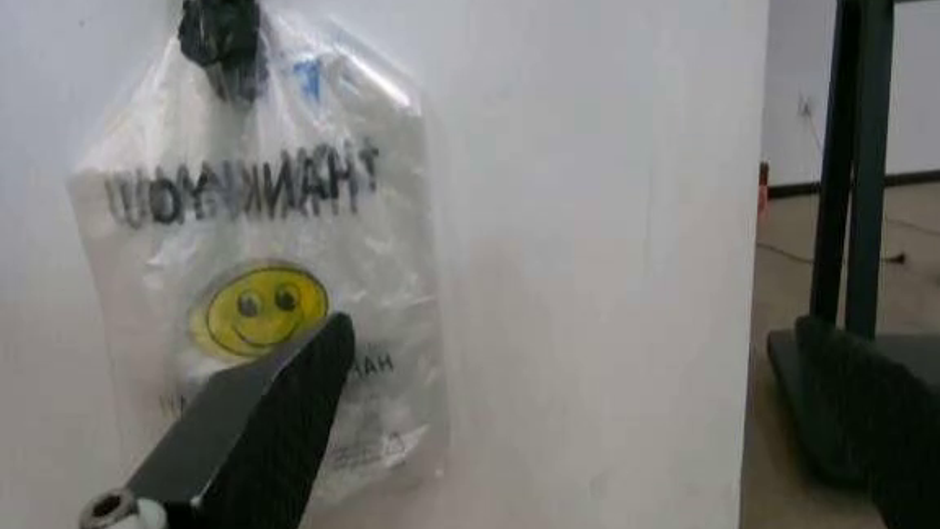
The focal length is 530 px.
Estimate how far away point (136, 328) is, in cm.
48.9
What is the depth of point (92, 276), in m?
0.501
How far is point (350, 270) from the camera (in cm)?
50.4
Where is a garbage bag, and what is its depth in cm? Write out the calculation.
Position in the image: (270, 286)
Edges: (93, 274), (431, 246)
Size in the image = √((431 - 93)² + (274 - 246)²) = 339 px
Actual size ≈ 31.4 cm
Depth = focal length × actual size / size in the image = 530 × 31.4 / 339 = 49.1 cm
